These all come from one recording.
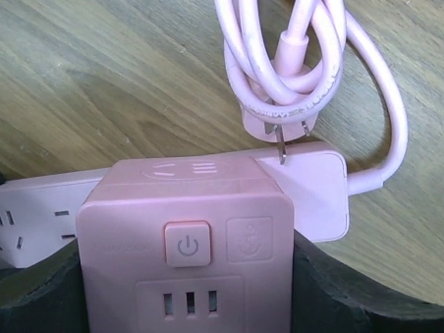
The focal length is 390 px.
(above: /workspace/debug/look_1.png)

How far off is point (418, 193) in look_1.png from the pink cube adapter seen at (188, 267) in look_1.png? 149 mm
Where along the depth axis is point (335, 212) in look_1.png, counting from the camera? 181 mm
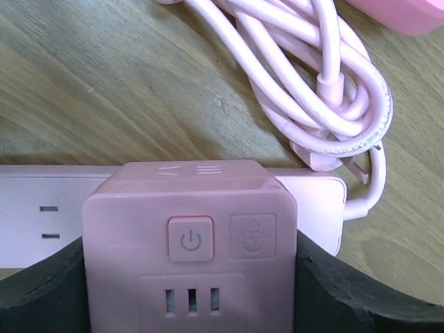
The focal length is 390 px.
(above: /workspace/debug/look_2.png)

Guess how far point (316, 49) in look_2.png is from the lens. 164 mm
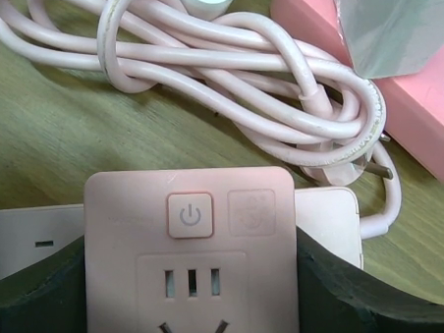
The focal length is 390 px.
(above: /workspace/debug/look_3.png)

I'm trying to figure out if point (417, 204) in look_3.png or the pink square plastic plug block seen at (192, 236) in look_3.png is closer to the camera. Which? the pink square plastic plug block seen at (192, 236) in look_3.png
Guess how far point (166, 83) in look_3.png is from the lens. 169 mm
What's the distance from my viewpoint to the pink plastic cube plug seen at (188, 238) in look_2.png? 104 mm
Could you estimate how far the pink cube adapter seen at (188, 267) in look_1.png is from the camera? 104 mm
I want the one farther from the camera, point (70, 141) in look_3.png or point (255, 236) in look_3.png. point (70, 141) in look_3.png
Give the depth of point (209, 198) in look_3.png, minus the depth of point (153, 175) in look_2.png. -27 mm
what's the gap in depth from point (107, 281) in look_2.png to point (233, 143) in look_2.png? 94 mm
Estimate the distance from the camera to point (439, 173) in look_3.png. 192 mm
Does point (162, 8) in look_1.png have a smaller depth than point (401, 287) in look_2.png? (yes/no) yes
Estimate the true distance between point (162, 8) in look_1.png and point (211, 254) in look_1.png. 131 mm
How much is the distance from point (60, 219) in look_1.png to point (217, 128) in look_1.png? 91 mm
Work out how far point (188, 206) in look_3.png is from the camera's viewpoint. 101 mm
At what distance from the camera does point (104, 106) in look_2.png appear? 186 mm
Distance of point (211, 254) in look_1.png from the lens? 104 mm
